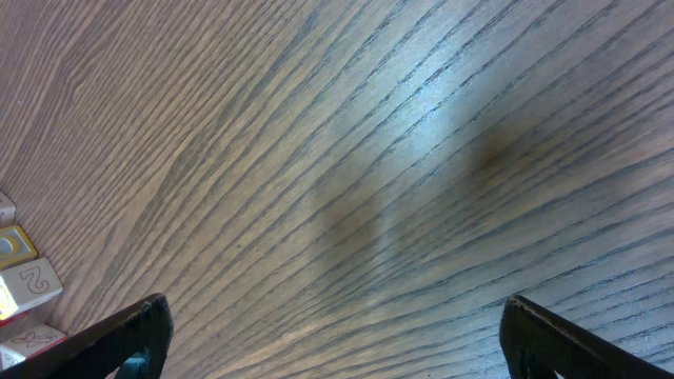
Aligning the TCP with the block at column 36, row 340 requires a shift to the left.
The approach-axis offset between the TCP and the block at column 36, row 340 is 119 millimeters.
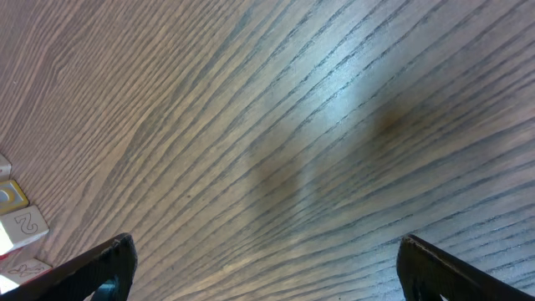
Aligning the TCP with the block at column 22, row 224 requires a shift to the left.
The approach-axis offset between the TCP and the block at column 22, row 224 is 125 millimeters.
